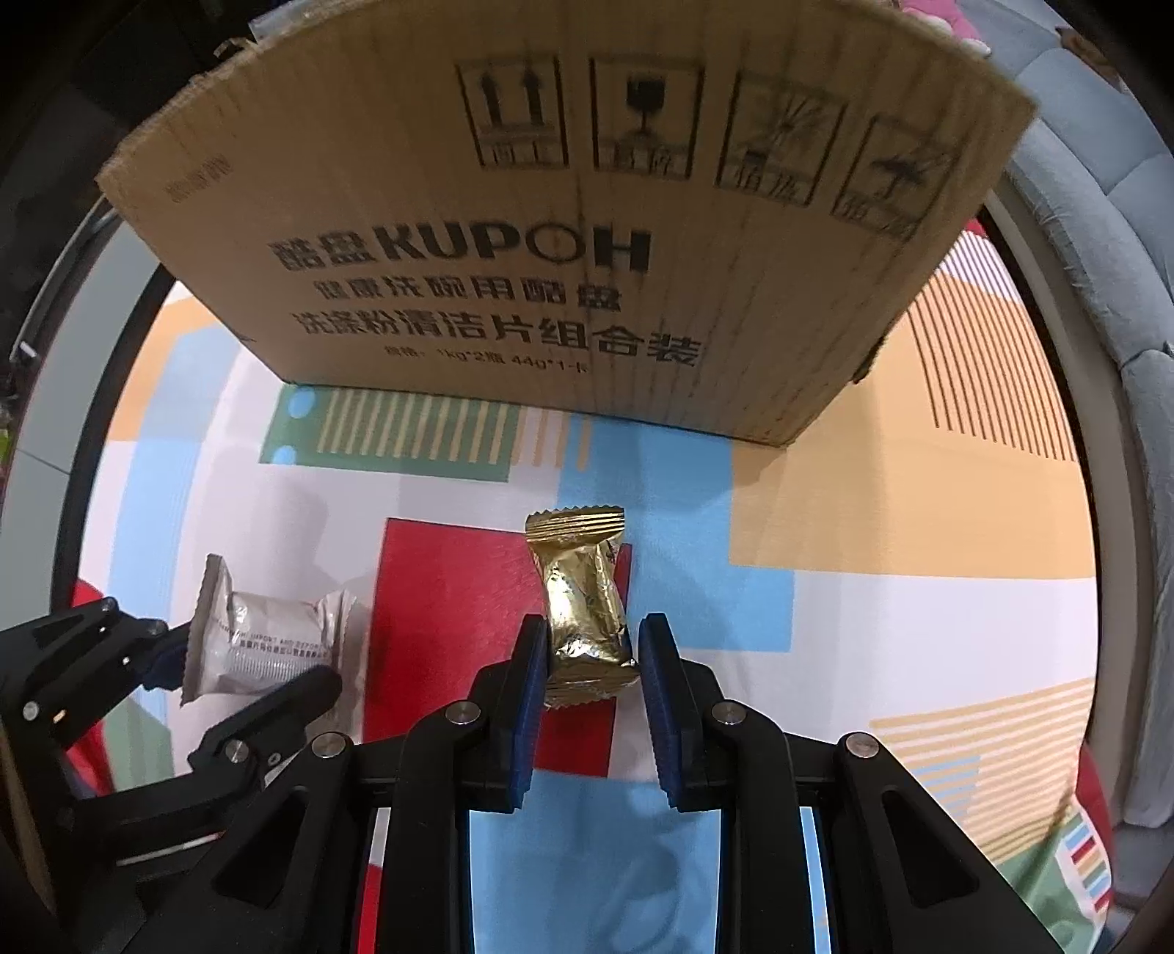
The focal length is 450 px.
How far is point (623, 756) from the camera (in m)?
0.140
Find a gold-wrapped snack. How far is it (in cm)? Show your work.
Pixel: (572, 544)
Endpoints: (573, 508), (593, 700)
Apparent size = sqrt((593 - 573)^2 + (700 - 508)^2) = 193 px
Actual size: about 5.5 cm
Distance = focal length * actual size / apparent size = 450 * 5.5 / 193 = 12.8 cm
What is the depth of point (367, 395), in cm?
18.0
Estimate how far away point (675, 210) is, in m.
0.070
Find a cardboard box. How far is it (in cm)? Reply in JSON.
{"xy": [682, 213], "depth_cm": 7.0}
